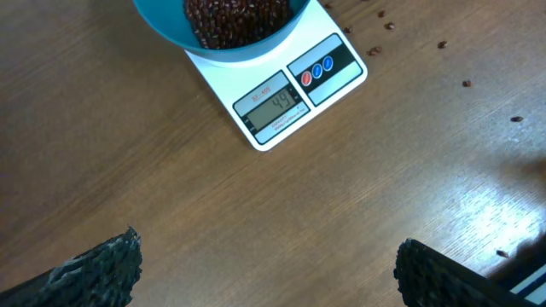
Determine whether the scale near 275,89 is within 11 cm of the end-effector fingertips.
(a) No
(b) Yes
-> (a)
